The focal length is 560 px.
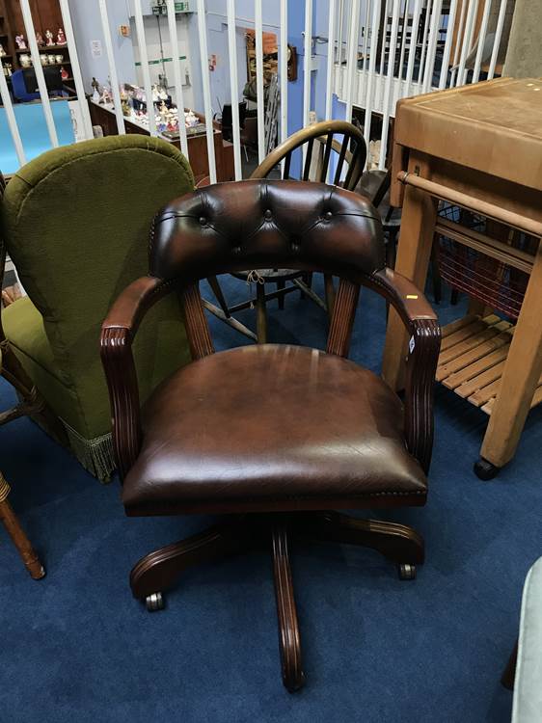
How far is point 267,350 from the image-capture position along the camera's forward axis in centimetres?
140

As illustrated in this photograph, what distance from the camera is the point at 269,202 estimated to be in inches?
52.1

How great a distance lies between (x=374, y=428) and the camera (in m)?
1.14

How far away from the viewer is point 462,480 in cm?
166

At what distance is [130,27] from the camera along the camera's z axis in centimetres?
648

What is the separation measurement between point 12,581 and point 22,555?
0.09 m

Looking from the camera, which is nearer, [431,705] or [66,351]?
[431,705]

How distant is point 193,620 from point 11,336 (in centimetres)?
94

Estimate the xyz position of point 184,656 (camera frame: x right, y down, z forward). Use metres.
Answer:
(-0.19, 0.66, 1.26)

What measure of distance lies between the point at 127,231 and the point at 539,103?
1.07 metres

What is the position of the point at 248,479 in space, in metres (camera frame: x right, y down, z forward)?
(-0.04, 0.22, 1.05)

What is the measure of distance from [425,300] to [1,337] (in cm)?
102

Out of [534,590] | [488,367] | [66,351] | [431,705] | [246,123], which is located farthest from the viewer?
[246,123]

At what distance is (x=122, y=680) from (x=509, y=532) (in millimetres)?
1030

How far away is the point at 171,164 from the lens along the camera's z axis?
4.42 ft

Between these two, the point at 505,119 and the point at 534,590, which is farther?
the point at 505,119

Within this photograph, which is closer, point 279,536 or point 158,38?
point 279,536

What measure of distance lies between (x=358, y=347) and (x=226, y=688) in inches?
52.3

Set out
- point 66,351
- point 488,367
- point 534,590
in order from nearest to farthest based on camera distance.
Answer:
point 534,590
point 66,351
point 488,367

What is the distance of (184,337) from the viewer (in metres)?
1.64

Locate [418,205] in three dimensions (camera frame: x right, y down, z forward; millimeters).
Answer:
(393, -417, 1507)

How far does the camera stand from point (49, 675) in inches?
48.3

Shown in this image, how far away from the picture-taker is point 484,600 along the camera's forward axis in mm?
1355
